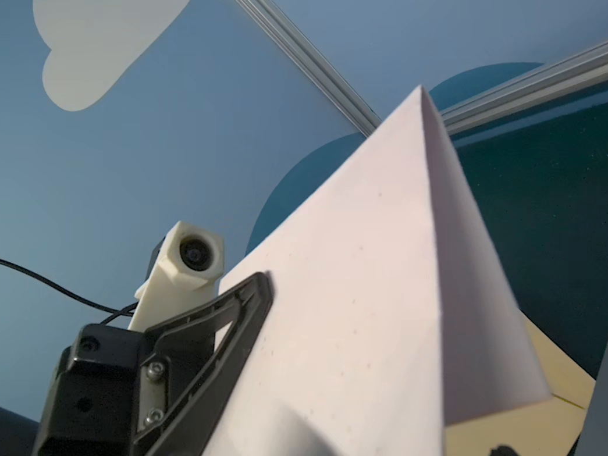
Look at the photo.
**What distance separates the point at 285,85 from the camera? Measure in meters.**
0.755 meters

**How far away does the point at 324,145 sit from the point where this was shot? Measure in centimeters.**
78.2 centimeters

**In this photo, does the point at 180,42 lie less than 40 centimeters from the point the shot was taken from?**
no

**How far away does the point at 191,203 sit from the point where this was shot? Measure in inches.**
27.3 inches

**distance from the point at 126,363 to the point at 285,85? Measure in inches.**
26.0 inches

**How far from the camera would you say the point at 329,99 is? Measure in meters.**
0.782 meters

